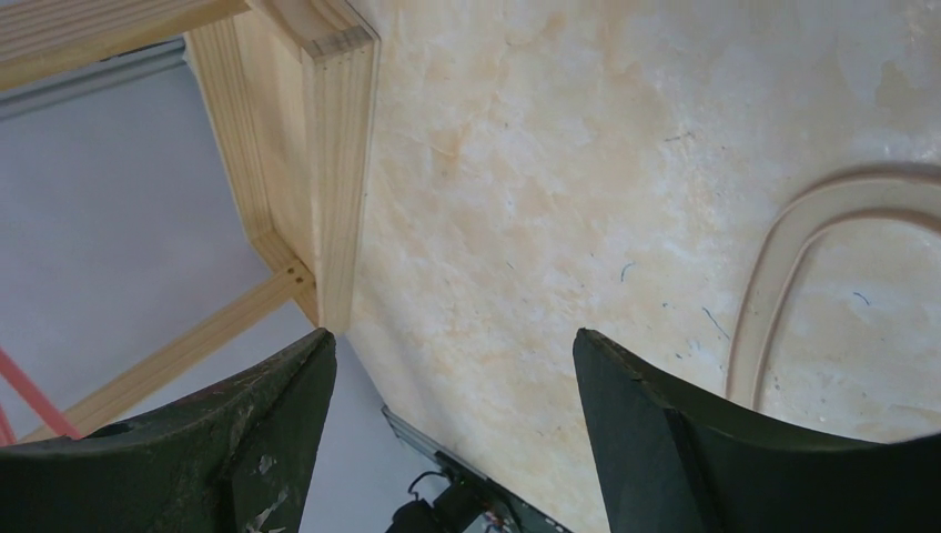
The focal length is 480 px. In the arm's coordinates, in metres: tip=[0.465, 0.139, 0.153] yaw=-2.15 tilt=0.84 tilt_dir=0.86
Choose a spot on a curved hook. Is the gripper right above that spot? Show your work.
Curved hook: pixel (877, 193)
Spot straight below the gripper: (680, 178)
Error right in the image ≈ 0.065 m
Error up in the image ≈ 0.027 m, ignoring height (the point only appears below the landing spot because of the viewpoint)
Image right, in the arm's axes = (cos(yaw), sin(yaw)) = (cos(-2.15), sin(-2.15)) = (-0.547, -0.837)
Image up, in the arm's axes = (-sin(yaw), cos(yaw)) = (0.837, -0.547)
Move = error right × image right + error up × image up = 0.065 × (-0.547, -0.837) + 0.027 × (0.837, -0.547) = (-0.013, -0.069) m
Target = tip + move = (0.465, 0.139) + (-0.013, -0.069) = (0.452, 0.070) m
Distance to move = √((-0.013)² + (-0.069)²) = 0.070 m
Lined up (within 0.02 m)? 0.070 ≥ 0.02, so no
